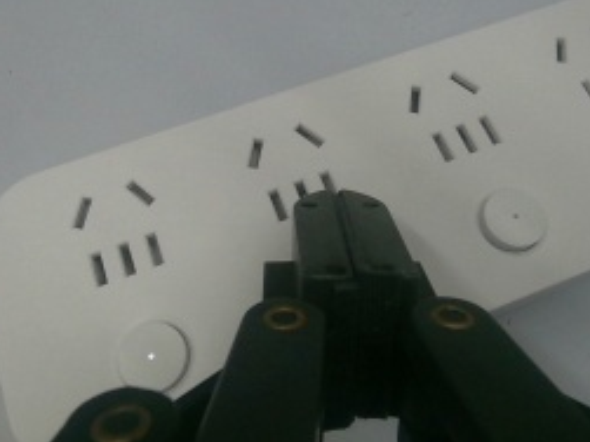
Ranking the strip at pixel (193,238) and the spot at (417,332) by depth, the farther comes out as the strip at pixel (193,238).
Ranking the spot at (283,52) and the round button at pixel (156,351) by depth, the farther comes out as the spot at (283,52).
Ranking the spot at (287,351) and the spot at (334,85) by depth, the farther comes out as the spot at (334,85).
The spot at (537,88) is at a depth of five inches.
Straight-line distance, the strip at pixel (193,238) to the round button at pixel (156,351): one inch.
The distance between the lens and the spot at (59,205) is five inches.
